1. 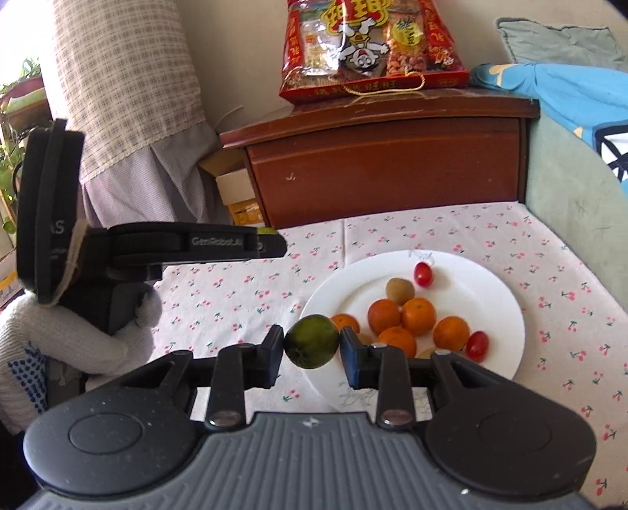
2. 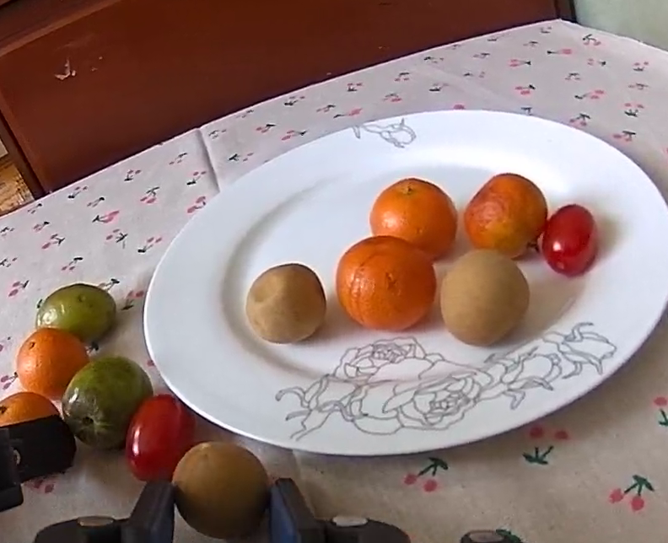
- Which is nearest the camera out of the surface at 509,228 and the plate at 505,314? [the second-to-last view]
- the plate at 505,314
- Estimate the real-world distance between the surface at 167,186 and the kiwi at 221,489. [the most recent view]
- 0.264 m
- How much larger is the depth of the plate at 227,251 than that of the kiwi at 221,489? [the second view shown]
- 0.136 m
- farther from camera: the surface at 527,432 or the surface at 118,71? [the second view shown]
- the surface at 118,71
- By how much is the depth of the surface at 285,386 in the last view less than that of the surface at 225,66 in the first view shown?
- 0.510 m
